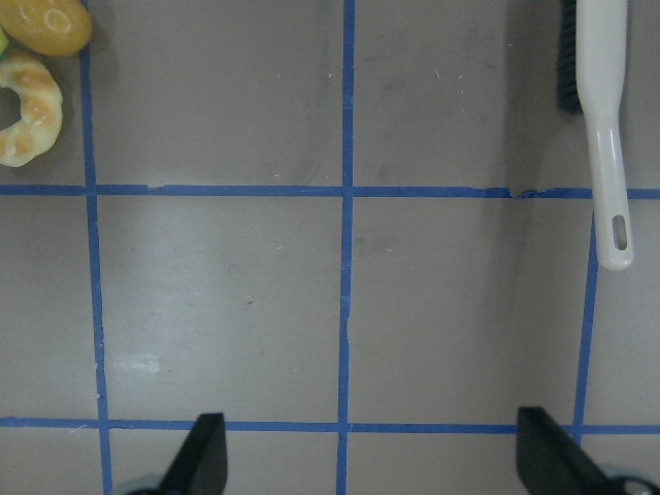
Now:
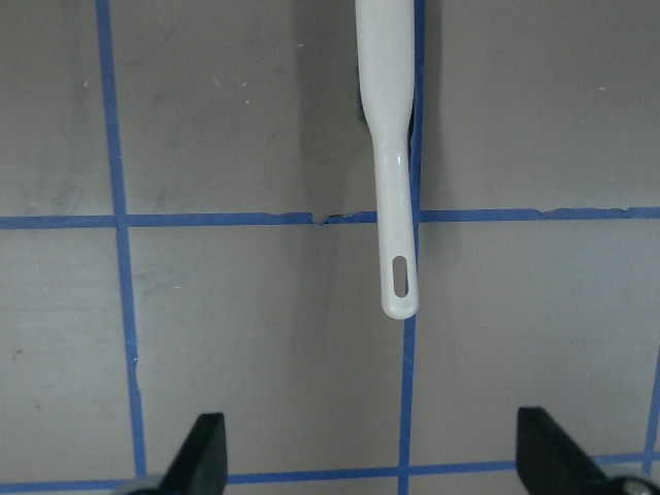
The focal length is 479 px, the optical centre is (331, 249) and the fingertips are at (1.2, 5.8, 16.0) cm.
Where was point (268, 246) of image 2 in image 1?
[470, 217]
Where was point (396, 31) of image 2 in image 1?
[613, 31]
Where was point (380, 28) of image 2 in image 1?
[599, 28]
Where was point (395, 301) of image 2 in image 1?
[615, 254]
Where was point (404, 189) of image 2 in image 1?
[619, 160]
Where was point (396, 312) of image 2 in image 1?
[615, 264]
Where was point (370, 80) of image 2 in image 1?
[588, 71]
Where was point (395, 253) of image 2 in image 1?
[614, 213]
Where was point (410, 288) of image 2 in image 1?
[629, 243]
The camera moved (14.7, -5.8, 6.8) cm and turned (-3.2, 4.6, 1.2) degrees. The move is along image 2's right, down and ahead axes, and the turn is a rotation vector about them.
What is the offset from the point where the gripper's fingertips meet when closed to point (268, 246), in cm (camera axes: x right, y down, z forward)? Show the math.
In image 1: (470, 217)
Lens distortion: small
Without the rotation = (470, 217) rotated by (3.2, -4.6, -1.2) degrees = (429, 188)
Disparity in x = 429 − 268 = 161 px
Pixels from centre = 429 − 331 = 98 px
Depth = (focal length × move right − pixels from centre × move ahead) / disparity = (479 × 14.7 − 98 × 6.8) / 161 = (7041.3 − 666.4) / 161 = 6374.9 / 161 = 39.6 cm
Right of the camera = (x − centre x) × depth / focal length = (268 − 331) × 39.6 / 479 = -5.2 cm
Down from the camera = (y − centre y) × depth / focal length = (246 − 249) × 39.6 / 479 = -0.2 cm
Offset = (right, down, depth) − fingertips = (-5.2, -0.2, 39.6) − (1.2, 5.8, 16.0) = (-6.4, -6.0, 23.6) cm
Would the fingertips close on that exact spot? no
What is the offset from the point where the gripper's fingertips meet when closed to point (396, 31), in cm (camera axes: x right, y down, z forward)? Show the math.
In image 1: (613, 31)
Lens distortion: small
Without the rotation = (613, 31) rotated by (3.2, -4.6, -1.2) degrees = (565, 3)
Disparity in x = 565 − 396 = 169 px
Pixels from centre = 565 − 331 = 234 px
Depth = (focal length × move right − pixels from centre × move ahead) / disparity = (479 × 14.7 − 234 × 6.8) / 169 = (7041.3 − 1591.2) / 169 = 5450.1 / 169 = 32.2 cm
Right of the camera = (x − centre x) × depth / focal length = (396 − 331) × 32.2 / 479 = 4.4 cm
Down from the camera = (y − centre y) × depth / focal length = (31 − 249) × 32.2 / 479 = -14.7 cm
Offset = (right, down, depth) − fingertips = (4.4, -14.7, 32.2) − (1.2, 5.8, 16.0) = (3.2, -20.5, 16.2) cm
Would the fingertips close on that exact spot? no
